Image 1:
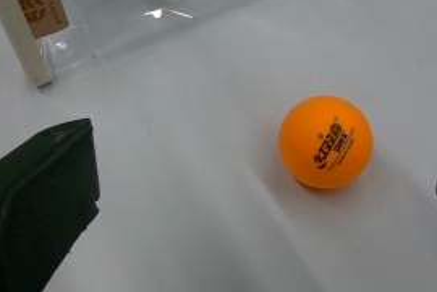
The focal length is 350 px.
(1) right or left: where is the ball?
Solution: Right
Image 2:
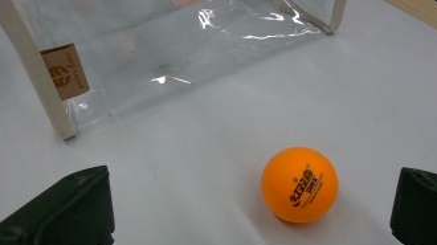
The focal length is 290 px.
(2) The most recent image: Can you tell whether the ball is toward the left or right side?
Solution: Right
